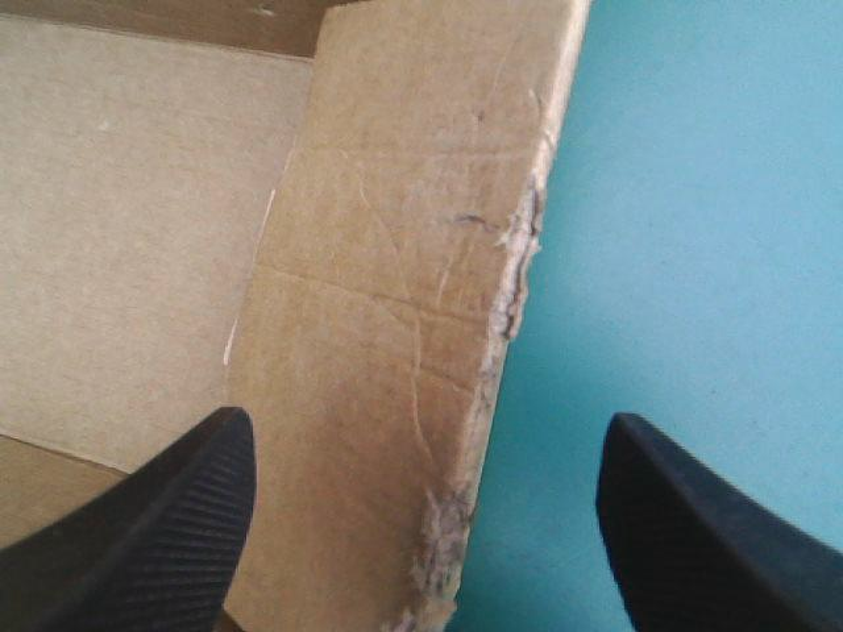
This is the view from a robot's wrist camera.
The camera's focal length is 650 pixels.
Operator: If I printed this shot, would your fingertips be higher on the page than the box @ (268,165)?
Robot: No.
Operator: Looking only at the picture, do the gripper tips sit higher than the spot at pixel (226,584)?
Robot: Yes.
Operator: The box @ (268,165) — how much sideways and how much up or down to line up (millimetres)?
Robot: Move 59 mm to the left and 29 mm up to align with the box.
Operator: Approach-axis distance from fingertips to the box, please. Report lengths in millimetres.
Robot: Roughly 143 mm.
